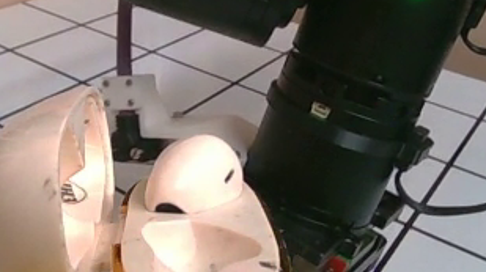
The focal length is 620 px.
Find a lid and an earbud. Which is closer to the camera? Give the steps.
Lid: at (44, 181), depth ≈ 6.8 cm
Earbud: at (197, 176), depth ≈ 9.4 cm
Compare the depths: 6.8 < 9.4
Closer: lid
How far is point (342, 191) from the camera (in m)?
0.234
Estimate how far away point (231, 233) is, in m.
0.084
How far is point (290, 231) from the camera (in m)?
0.228
